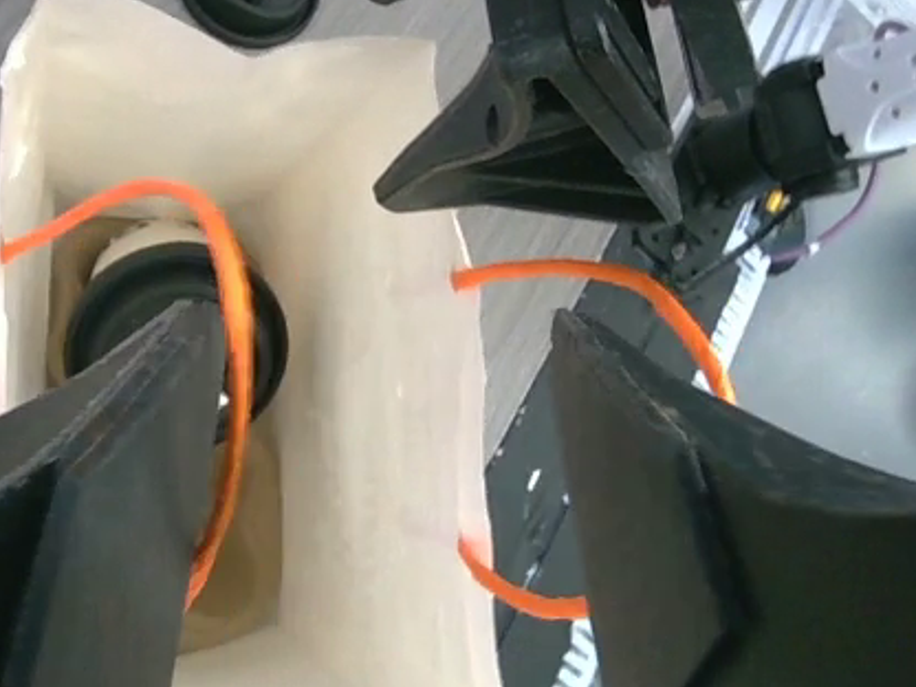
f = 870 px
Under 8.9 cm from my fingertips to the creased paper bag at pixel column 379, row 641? Nope
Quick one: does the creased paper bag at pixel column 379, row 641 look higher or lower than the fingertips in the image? Lower
